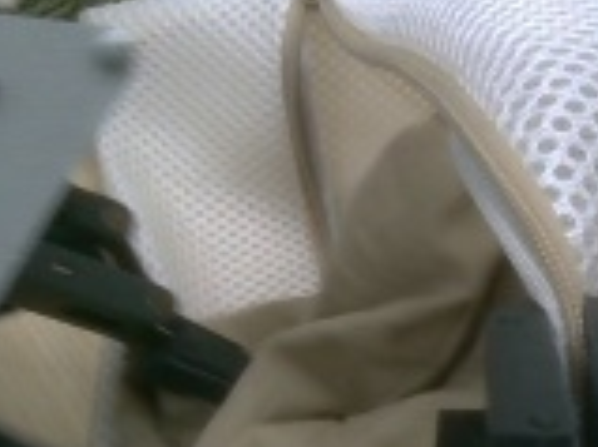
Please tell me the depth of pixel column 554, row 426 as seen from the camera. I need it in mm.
74
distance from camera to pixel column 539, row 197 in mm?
112
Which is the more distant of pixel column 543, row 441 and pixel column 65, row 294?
pixel column 65, row 294
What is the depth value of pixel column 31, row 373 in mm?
262
